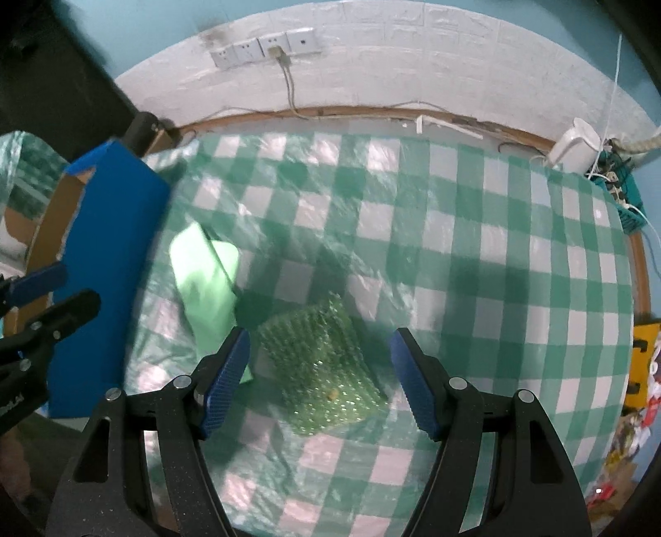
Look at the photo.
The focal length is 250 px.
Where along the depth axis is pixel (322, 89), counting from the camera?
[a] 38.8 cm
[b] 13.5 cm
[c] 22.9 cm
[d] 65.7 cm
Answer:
d
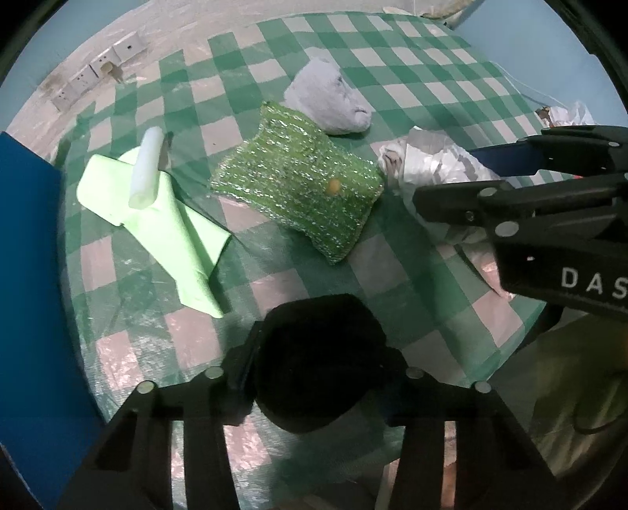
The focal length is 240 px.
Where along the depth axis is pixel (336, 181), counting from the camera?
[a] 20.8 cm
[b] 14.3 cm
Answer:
b
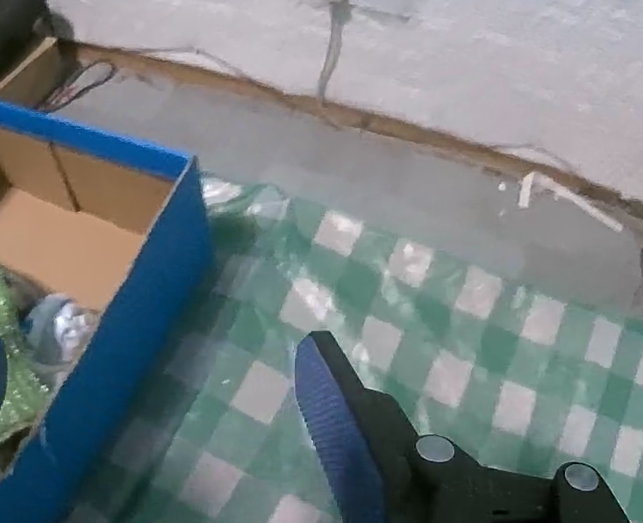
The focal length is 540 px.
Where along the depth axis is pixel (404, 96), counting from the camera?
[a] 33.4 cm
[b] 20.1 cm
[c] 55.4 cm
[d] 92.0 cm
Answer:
d
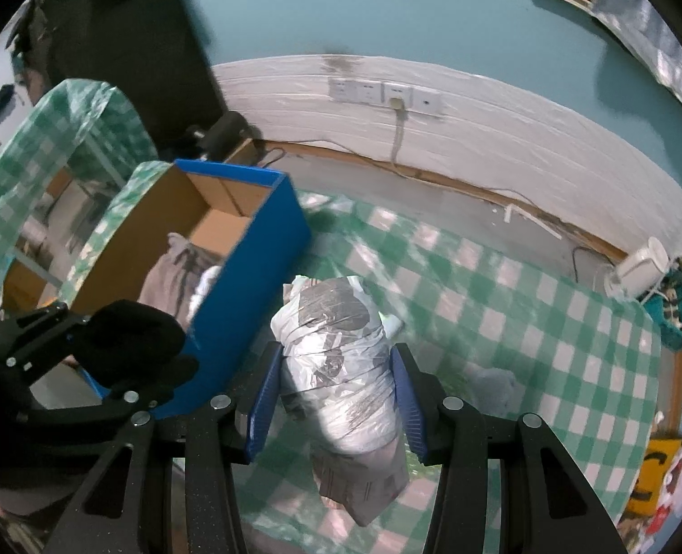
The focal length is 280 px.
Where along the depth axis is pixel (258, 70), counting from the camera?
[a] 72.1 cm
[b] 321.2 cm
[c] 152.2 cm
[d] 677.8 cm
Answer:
a
